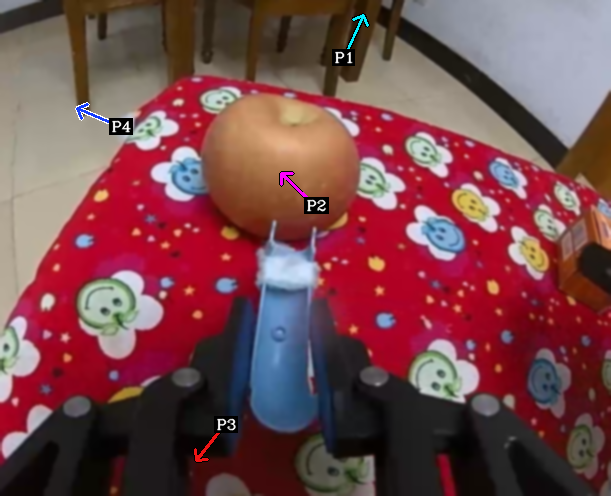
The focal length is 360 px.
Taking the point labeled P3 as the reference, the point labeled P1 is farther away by 100 cm.
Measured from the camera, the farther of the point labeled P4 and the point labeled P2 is the point labeled P4.
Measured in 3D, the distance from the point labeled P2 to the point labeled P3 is 12 cm.
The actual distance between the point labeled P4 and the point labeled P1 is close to 107 cm.
